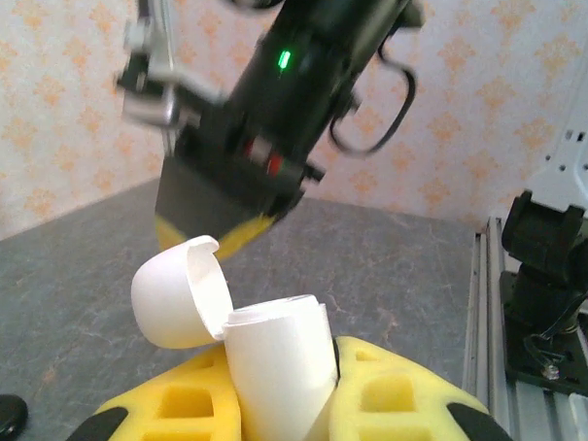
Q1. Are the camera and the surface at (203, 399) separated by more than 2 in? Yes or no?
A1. yes

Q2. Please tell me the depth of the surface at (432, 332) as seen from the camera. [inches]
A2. Maybe 16.7 in.

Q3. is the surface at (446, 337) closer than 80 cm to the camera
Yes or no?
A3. yes

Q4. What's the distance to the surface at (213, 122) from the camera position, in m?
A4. Somewhere near 0.179 m.

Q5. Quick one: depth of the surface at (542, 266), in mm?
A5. It's about 377 mm away.

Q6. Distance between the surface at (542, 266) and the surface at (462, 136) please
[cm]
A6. My estimate is 37.7 cm.

